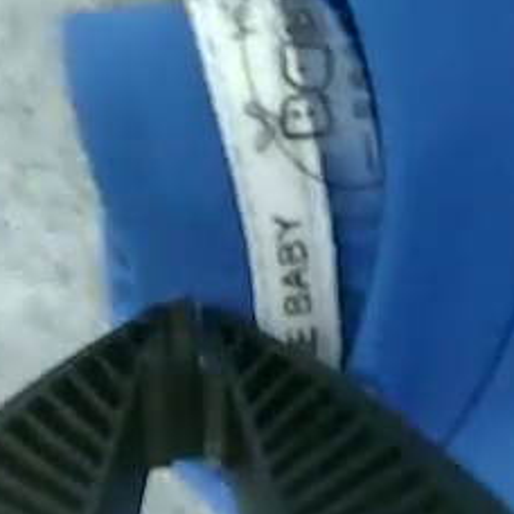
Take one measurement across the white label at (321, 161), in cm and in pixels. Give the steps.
Real size ≈ 1.9 cm
Opposite edges: (233, 181), (376, 149)
Size in the image = √((376 - 233)² + (181 - 149)²) = 147 px
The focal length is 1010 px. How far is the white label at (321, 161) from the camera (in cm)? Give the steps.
Depth = focal length · real size / size in the image = 1010 · 1.9 / 147 = 13.1 cm
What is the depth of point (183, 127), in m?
0.130
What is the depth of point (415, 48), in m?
0.124
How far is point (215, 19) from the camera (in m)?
0.128
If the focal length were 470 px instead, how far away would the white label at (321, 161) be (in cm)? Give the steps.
Depth = focal length · real size / size in the image = 470 · 1.9 / 147 = 6.1 cm
